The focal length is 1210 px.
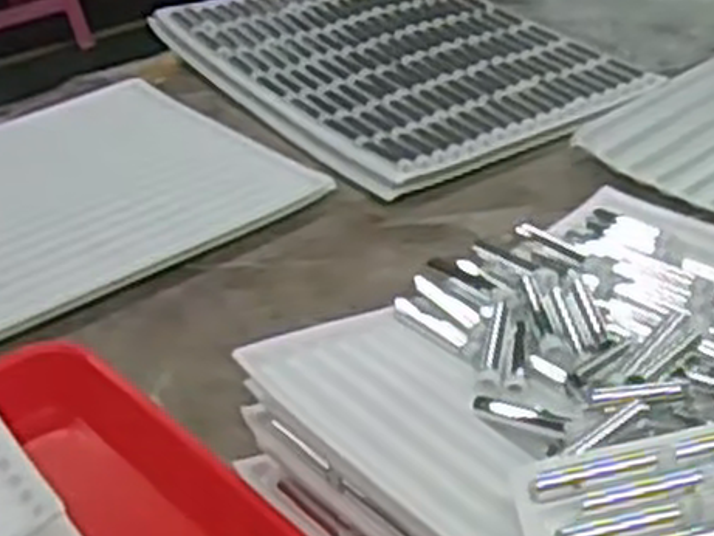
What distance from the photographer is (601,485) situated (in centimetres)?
53.2

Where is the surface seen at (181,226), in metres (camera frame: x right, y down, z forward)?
(-0.143, -0.034, 1.022)

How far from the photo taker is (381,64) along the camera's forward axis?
126.6 cm

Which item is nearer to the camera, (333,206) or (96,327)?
(96,327)

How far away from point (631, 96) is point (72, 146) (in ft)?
1.736

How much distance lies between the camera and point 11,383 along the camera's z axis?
0.705 metres

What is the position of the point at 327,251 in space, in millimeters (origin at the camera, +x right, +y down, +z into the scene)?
(-23, -14, 1011)

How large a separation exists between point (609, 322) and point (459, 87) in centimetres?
56.9

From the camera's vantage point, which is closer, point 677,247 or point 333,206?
point 677,247

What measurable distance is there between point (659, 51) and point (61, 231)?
63.8cm

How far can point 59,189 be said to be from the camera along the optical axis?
1.077 metres

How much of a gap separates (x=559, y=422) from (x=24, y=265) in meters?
0.508

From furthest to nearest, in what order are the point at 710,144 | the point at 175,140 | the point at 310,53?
the point at 310,53 > the point at 175,140 > the point at 710,144

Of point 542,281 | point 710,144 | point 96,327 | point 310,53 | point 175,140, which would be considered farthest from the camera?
point 310,53

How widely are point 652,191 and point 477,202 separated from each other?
152 millimetres

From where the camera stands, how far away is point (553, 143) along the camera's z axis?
1091 mm

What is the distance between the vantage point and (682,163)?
1039 millimetres

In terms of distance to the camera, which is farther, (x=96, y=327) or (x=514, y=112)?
(x=514, y=112)

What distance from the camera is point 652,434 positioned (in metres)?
0.563

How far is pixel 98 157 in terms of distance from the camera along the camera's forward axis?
1.133 metres

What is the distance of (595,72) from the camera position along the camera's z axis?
1217mm

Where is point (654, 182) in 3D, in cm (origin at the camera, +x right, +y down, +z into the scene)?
(26.0, -7.6, 103.4)

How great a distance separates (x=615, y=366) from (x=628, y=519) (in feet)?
0.433
